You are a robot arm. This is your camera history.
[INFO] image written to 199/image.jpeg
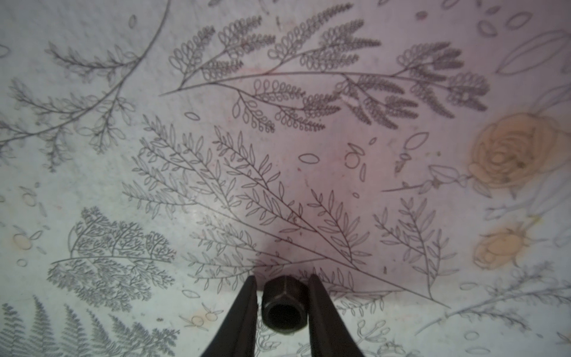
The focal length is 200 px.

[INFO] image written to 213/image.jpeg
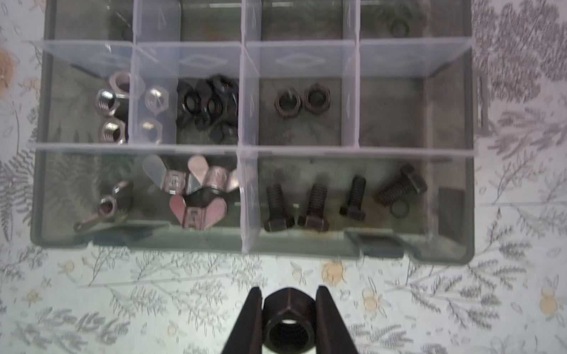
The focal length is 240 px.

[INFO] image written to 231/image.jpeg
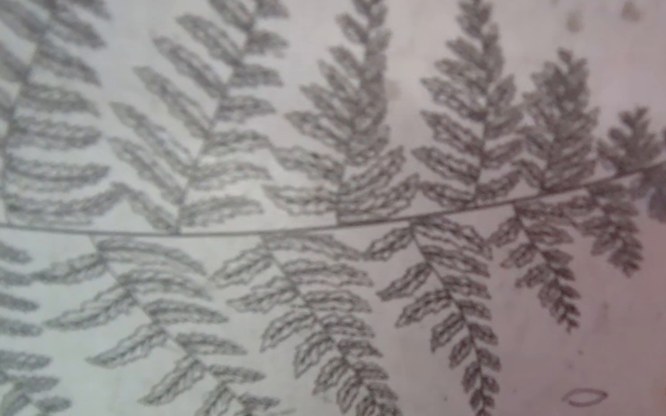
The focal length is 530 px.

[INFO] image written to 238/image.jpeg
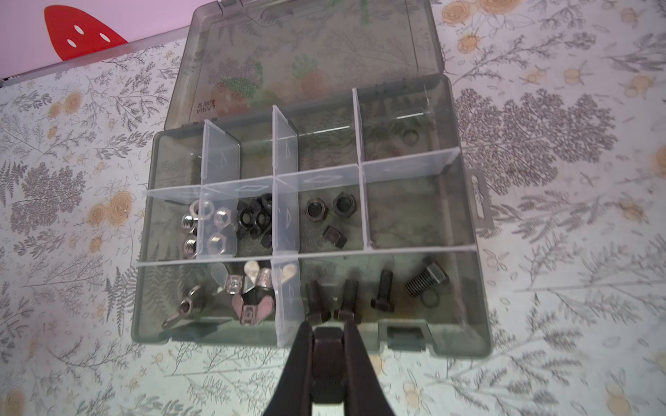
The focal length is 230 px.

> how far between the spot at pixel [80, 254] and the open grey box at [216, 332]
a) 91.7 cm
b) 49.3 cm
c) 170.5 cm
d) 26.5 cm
d
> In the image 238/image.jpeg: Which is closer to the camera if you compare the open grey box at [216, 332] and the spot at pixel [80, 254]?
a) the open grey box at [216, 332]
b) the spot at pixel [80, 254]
a
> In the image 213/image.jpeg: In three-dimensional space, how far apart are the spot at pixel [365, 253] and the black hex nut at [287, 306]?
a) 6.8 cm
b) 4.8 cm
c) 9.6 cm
c
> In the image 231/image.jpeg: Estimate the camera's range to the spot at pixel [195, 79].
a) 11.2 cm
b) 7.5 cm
b
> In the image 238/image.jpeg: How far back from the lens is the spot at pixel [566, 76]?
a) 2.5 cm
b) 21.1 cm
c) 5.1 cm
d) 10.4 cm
b
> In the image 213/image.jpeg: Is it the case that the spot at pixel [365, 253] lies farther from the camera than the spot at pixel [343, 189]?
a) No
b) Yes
a
